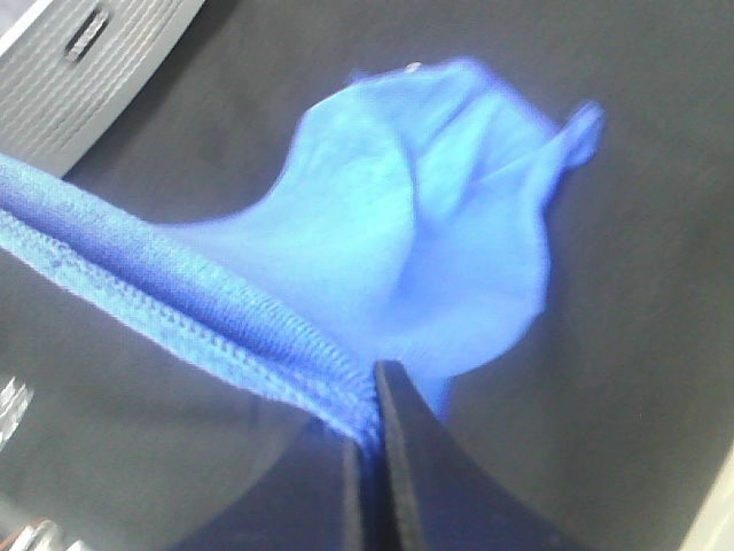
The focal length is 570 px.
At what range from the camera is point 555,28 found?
1.788 ft

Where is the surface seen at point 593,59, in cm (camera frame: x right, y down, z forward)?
(20.8, -18.0, 53.2)

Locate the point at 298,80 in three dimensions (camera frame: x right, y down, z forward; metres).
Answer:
(-0.068, -0.173, 0.570)

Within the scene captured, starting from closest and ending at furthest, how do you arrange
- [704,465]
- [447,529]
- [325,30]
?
1. [447,529]
2. [704,465]
3. [325,30]

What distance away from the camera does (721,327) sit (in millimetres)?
454

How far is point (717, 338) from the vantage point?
0.452 meters

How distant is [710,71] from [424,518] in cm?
56.7

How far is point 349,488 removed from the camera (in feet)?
0.241

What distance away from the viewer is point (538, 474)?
443mm

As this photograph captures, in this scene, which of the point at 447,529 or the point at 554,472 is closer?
the point at 447,529

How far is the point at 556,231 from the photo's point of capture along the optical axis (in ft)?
1.604

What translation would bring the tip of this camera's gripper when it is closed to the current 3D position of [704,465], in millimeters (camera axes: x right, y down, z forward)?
(249, 124, 308)

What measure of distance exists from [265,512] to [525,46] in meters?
0.554

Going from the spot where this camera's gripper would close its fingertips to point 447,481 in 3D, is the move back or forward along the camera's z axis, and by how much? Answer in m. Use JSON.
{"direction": "back", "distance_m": 0.045}

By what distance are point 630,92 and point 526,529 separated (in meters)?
0.533

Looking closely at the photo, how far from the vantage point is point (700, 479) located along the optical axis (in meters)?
0.426

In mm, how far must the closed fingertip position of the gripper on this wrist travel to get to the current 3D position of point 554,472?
376

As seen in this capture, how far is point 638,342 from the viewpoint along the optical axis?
45.9cm

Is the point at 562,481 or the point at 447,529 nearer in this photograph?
the point at 447,529

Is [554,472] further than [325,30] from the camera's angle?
No

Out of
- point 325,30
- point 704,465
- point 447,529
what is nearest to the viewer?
point 447,529

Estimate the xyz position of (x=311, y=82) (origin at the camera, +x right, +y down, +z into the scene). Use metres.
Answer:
(-0.055, -0.171, 0.568)

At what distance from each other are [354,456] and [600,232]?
0.452m

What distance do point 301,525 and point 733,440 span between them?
47.3 centimetres

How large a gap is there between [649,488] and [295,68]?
47.9 centimetres

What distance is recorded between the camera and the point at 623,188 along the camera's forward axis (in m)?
0.495

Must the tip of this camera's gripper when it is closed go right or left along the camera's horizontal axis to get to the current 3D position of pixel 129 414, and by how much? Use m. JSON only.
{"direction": "left", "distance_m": 0.207}
